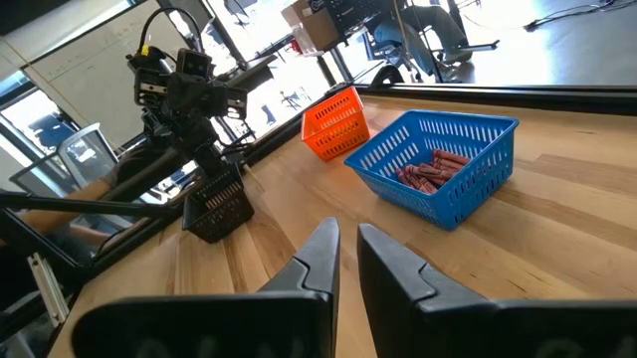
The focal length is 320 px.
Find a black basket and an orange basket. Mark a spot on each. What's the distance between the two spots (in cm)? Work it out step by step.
Black basket: at (217, 208), depth ≈ 49.0 cm
Orange basket: at (334, 130), depth ≈ 51.7 cm
Difference in the image plane ≈ 21.6 cm
Depth difference = 51.7 - 49.0 = 2.7 cm
Total distance = sqrt(difference in the image plane^2 + depth difference^2) = sqrt(21.6^2 + 2.7^2) = 21.8 cm
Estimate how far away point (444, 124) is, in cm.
36.2
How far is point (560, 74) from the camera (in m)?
1.99
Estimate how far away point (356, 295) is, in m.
0.29
